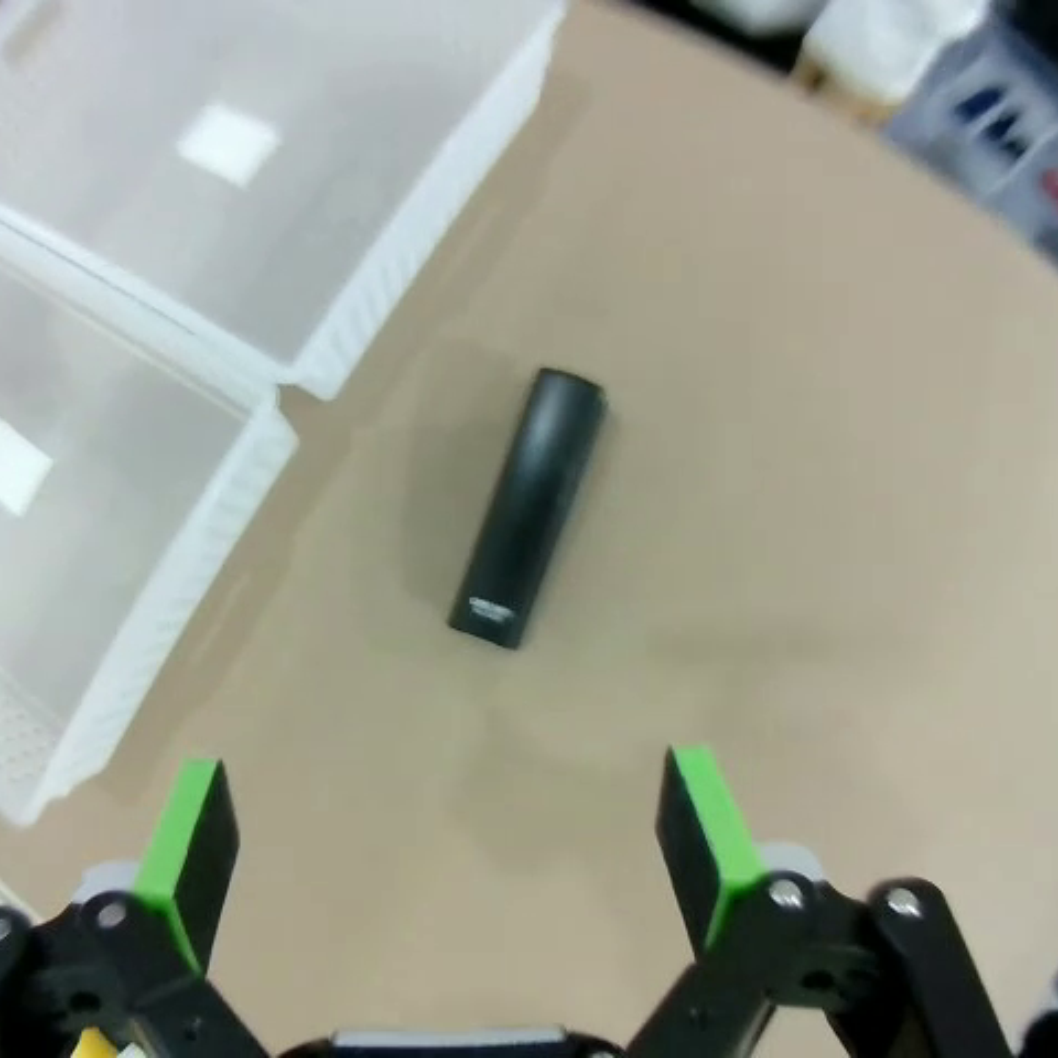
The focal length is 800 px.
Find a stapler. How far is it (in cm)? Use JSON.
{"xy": [527, 508], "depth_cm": 30.5}
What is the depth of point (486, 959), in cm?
33.9
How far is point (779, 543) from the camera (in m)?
0.339
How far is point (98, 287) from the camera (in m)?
0.328
